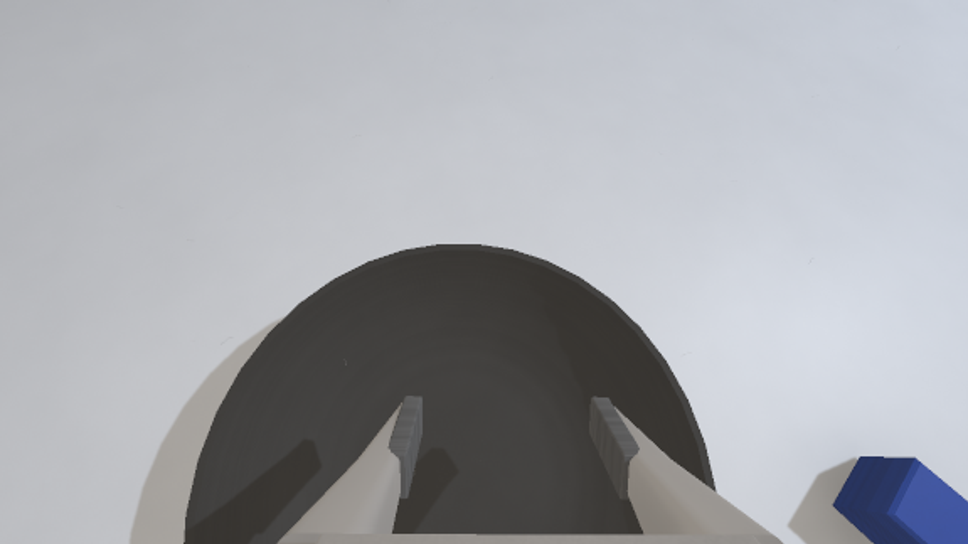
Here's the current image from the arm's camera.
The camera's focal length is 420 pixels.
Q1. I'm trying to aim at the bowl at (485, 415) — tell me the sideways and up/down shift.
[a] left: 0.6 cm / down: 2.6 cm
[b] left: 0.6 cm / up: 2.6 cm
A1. a

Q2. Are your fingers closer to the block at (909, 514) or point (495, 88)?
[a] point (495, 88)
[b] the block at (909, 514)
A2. b

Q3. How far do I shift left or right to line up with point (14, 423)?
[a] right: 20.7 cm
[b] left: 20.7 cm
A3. b

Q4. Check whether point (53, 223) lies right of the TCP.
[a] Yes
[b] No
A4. b

